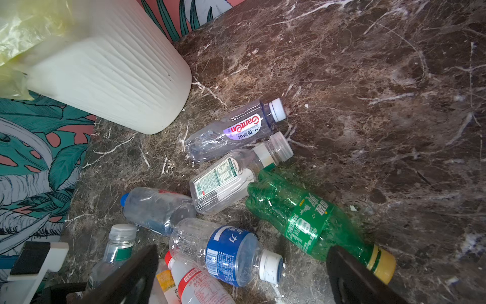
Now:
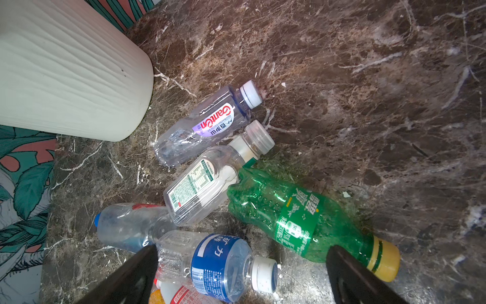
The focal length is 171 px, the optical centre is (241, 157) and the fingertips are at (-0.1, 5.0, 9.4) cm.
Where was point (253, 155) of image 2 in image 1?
[273, 161]
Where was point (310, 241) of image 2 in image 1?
[317, 238]
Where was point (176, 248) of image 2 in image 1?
[194, 231]
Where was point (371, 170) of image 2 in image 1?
[378, 189]
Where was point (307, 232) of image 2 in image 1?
[315, 229]
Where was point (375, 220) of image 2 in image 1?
[377, 234]
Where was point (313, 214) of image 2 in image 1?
[322, 215]
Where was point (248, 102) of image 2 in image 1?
[274, 116]
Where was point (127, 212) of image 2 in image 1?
[154, 195]
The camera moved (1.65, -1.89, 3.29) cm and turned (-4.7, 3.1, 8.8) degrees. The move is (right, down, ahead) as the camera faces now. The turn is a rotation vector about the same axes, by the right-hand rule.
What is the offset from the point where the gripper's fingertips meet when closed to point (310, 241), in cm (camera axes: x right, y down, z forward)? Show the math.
In image 1: (317, 238)
Lens distortion: small
With the camera's turn undone = (317, 238) rotated by (4.7, -3.1, -8.8) degrees = (314, 209)
Shift in y = 209 - 241 = -32 px
Pixels from centre = 209 - 157 = 52 px
Depth = (focal length · move down - pixels from centre · move ahead) / shift = (171 · (-1.89) - 52 · 3.29) / (-32) = (-323.19 - 171.08) / (-32) = -494.27 / (-32) = 15.4 cm
Right of the camera ≈ 6.3 cm
Down from the camera ≈ 7.1 cm
From the fingertips = (right, down, depth) - fingertips = (6.3, 7.1, 15.4) - (-0.1, 5.0, 9.4) = (6.4, 2.1, 6.0) cm
Would closing now pinch that exact spot? no
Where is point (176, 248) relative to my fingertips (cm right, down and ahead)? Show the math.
In image 1: (194, 231)
Lens distortion: small
With the camera's turn undone = (194, 231) rotated by (4.7, -3.1, -8.8) degrees = (196, 223)
Shift in y = 223 - 248 = -25 px
Pixels from centre = 223 - 157 = 66 px
Depth = (focal length · move down - pixels from centre · move ahead) / shift = (171 · (-1.89) - 66 · 3.29) / (-25) = (-323.19 - 217.14) / (-25) = -540.33 / (-25) = 21.6 cm
Right of the camera ≈ -8.2 cm
Down from the camera ≈ 10.8 cm
From the fingertips = (right, down, depth) - fingertips = (-8.2, 10.8, 21.6) - (-0.1, 5.0, 9.4) = (-8.1, 5.8, 12.2) cm
Would closing now pinch that exact spot? no
